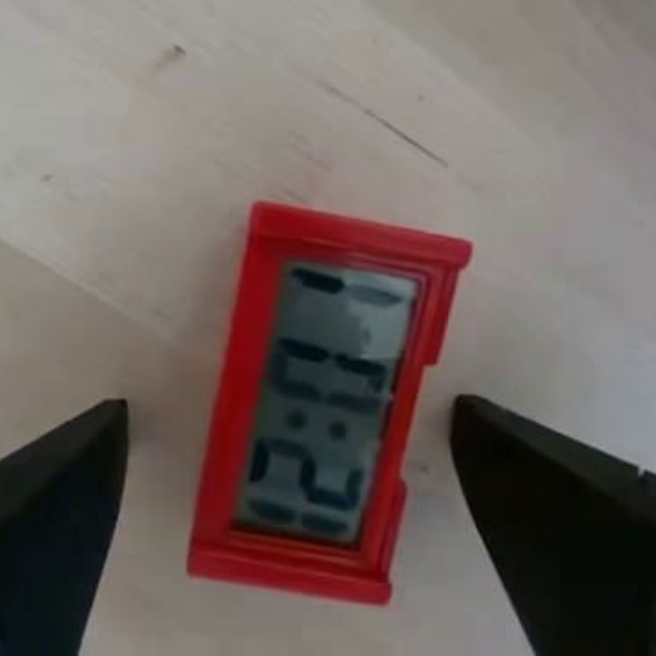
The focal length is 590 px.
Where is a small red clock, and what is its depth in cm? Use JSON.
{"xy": [347, 279], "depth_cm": 8.7}
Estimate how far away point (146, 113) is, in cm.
9.1
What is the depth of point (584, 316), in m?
0.097
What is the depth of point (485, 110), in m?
0.091
